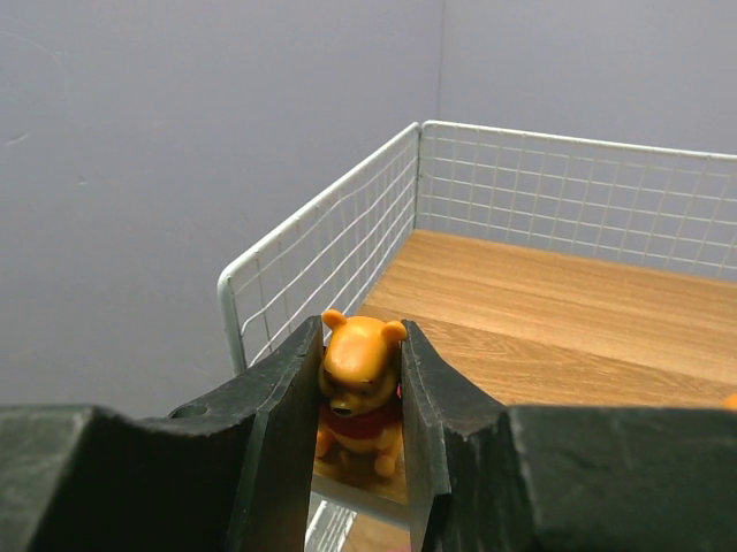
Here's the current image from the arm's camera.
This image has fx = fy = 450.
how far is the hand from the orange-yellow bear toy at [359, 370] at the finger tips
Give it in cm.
About 3.3cm straight-line.
